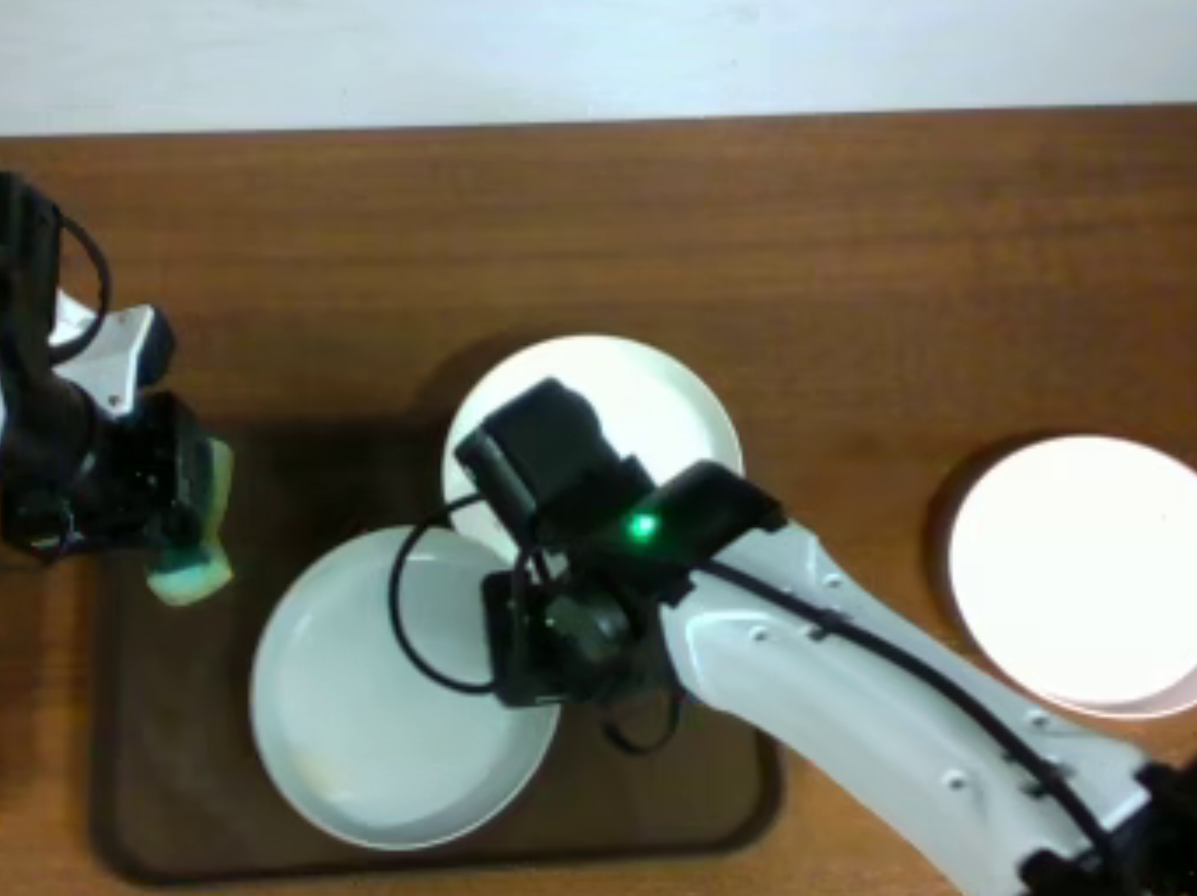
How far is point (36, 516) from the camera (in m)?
0.800
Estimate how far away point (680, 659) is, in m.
0.607
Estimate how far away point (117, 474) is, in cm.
77.8
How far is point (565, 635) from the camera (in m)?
0.740
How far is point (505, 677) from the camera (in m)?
0.779
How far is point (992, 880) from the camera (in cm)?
48.0
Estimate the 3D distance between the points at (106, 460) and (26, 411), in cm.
6.3
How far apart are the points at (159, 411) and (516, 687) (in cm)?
22.4
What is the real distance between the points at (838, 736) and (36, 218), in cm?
44.3
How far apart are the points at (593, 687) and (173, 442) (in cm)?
23.8
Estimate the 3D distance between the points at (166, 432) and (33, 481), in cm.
7.2
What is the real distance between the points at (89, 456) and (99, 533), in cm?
5.3
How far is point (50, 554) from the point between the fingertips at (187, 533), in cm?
9.3
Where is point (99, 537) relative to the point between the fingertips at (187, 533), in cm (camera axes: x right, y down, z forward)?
-2.7, 0.6, -8.9
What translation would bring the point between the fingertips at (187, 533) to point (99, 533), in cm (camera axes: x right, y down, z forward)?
-2.7, 0.4, -8.9
